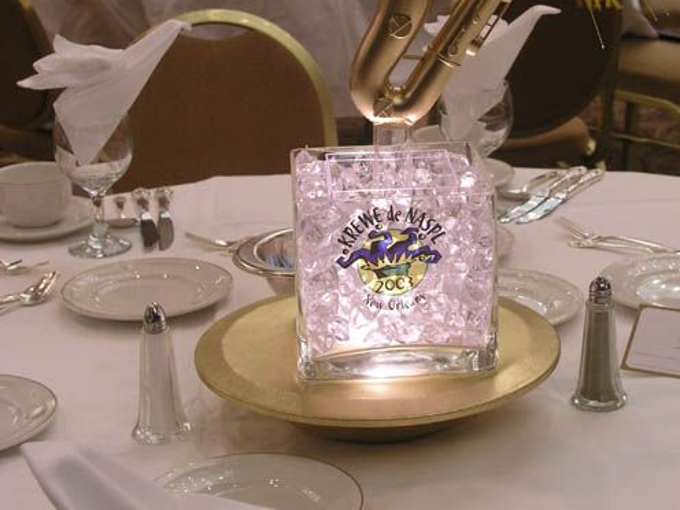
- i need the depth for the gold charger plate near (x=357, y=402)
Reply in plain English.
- Approximately 1.92 m.
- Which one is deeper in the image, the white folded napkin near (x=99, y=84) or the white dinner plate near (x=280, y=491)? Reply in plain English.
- The farther one is the white folded napkin.
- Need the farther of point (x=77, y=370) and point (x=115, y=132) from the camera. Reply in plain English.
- Point (x=115, y=132) lies farther out.
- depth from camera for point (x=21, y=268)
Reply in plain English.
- Somewhere near 2.45 m.
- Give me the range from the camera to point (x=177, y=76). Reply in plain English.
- Roughly 3.29 m.
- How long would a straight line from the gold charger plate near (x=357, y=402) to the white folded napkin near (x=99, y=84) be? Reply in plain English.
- My estimate is 0.74 m.
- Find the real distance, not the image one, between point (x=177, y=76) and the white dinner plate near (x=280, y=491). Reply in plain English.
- My estimate is 1.51 m.
